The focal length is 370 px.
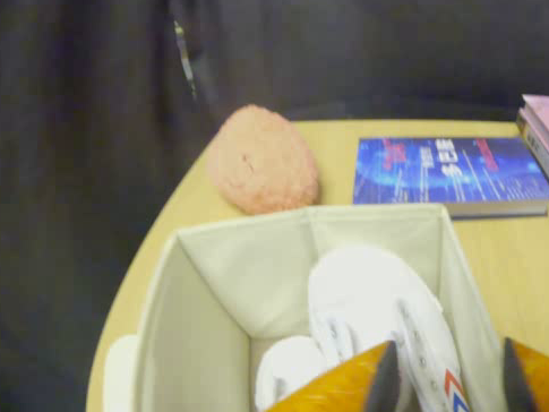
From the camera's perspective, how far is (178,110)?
0.802 metres

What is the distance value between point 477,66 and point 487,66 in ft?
0.069

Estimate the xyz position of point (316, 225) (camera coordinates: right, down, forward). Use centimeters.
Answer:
(2.8, 1.5, 24.8)

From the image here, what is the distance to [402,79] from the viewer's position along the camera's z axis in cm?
67.7

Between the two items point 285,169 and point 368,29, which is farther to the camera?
point 368,29

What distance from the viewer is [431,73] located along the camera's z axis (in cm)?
64.6

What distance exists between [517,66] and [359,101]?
338 millimetres

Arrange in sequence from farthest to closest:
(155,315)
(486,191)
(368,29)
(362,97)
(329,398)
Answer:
(362,97) → (368,29) → (486,191) → (155,315) → (329,398)

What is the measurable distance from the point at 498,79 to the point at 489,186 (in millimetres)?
377

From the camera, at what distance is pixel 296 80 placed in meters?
0.743

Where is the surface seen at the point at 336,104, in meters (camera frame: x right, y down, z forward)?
(0.119, -0.242, 0.755)

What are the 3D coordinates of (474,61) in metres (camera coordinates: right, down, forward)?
(0.360, -0.335, 0.599)

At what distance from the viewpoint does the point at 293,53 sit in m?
0.705

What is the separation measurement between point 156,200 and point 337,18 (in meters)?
0.577

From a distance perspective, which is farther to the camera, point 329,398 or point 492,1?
point 492,1

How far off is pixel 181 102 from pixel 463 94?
2.009 ft

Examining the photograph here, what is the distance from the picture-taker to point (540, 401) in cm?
7.0

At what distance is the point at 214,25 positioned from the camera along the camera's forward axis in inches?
27.42

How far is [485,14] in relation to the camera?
53.1 centimetres

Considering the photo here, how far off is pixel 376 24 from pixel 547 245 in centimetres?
55.0

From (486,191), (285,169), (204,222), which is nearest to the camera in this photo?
(486,191)

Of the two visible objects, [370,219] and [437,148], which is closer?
[370,219]

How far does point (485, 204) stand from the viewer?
386 millimetres
